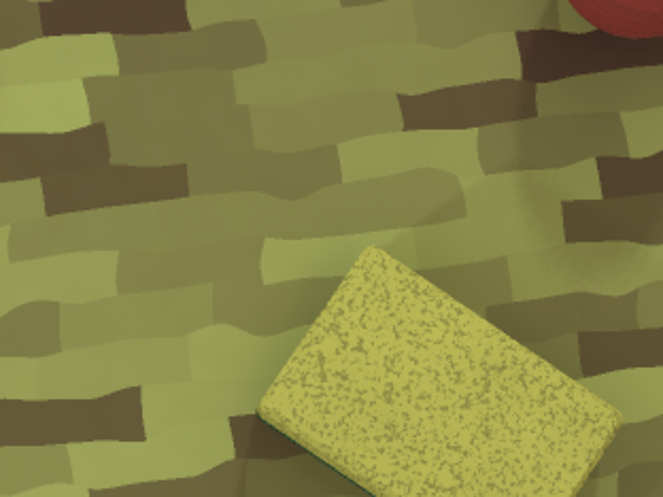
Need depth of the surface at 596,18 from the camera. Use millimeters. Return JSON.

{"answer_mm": 661}

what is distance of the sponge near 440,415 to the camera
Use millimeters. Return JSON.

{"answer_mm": 630}

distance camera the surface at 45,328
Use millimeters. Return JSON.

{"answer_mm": 653}

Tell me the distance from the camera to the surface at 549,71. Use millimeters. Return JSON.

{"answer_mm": 686}

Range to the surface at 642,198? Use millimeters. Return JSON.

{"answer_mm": 681}

